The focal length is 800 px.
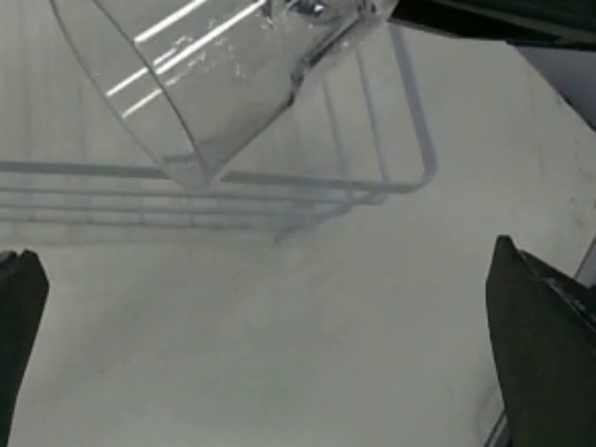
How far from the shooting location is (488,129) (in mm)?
628

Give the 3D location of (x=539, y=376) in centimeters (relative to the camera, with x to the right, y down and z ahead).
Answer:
(3.8, 2.4, 12.5)

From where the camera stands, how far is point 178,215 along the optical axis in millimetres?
463

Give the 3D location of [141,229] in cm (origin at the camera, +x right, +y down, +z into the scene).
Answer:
(-8.7, 0.3, 44.7)

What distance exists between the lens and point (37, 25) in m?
0.465

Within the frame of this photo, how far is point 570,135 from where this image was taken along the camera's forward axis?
0.680 m

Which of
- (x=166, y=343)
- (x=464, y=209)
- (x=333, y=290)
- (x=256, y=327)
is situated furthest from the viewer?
(x=464, y=209)

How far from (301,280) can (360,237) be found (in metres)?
0.059

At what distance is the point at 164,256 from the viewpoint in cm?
44.9

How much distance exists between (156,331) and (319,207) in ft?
0.456

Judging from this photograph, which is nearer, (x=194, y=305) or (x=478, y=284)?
(x=194, y=305)

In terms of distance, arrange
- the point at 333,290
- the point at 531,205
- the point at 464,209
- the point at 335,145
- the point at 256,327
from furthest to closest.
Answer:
1. the point at 531,205
2. the point at 464,209
3. the point at 335,145
4. the point at 333,290
5. the point at 256,327

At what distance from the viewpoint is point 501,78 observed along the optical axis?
2.178 feet

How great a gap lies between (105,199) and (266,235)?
0.329 ft

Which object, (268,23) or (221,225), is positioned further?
(221,225)

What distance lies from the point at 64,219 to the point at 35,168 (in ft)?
0.369

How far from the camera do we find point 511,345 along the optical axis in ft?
0.457

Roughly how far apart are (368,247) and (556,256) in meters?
0.177

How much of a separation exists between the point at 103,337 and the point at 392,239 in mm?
210

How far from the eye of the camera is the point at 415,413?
490mm

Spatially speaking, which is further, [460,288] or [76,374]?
[460,288]

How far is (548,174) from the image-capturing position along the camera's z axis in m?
0.643

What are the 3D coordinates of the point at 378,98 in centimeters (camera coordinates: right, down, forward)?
(5.9, -9.1, 57.8)
